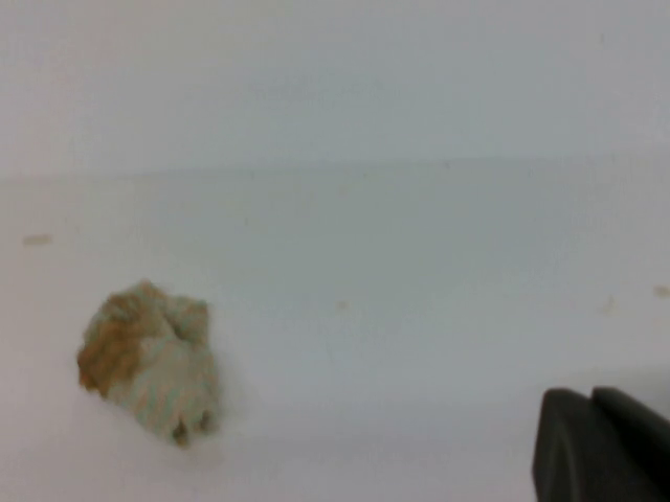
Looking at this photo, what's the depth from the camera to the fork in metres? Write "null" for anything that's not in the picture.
null
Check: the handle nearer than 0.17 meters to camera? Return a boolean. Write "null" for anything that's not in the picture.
null
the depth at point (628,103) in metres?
0.572 meters
